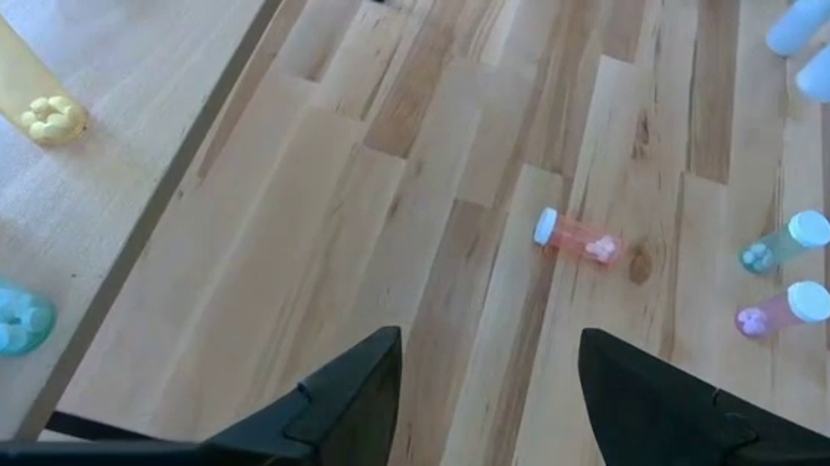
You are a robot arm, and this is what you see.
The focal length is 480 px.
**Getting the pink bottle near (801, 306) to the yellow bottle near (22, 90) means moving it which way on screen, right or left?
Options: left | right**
left

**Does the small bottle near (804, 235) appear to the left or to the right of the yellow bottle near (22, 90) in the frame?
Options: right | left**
right

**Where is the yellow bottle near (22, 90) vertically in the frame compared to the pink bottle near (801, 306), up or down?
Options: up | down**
up

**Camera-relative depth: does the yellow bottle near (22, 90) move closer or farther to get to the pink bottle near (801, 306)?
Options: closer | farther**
farther

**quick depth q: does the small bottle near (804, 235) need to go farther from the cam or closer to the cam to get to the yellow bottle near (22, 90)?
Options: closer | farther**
closer

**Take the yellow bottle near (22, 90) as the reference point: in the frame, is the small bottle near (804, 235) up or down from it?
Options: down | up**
down

